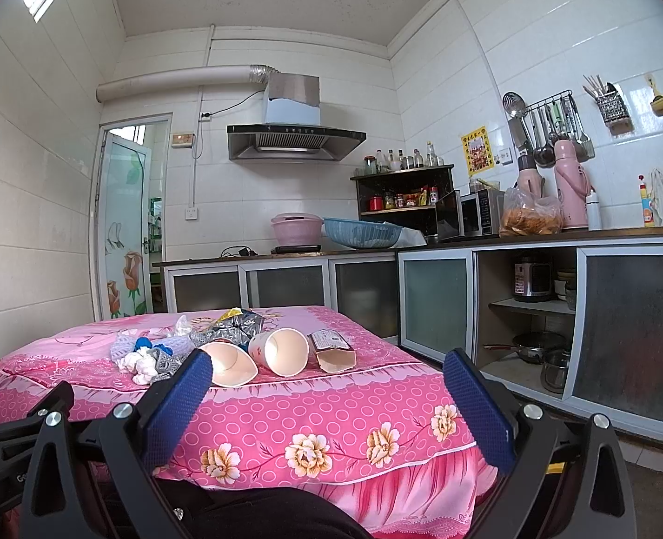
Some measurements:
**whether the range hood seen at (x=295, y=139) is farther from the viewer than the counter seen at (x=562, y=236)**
yes

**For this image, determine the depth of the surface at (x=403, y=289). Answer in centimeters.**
171.0 centimeters

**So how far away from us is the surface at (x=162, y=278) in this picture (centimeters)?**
133.5 centimeters

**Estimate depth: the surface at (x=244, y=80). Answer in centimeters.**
183.9 centimeters

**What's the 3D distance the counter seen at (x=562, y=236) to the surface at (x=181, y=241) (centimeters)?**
218.2 centimeters

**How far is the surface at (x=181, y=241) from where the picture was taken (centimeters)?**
186.2 centimeters

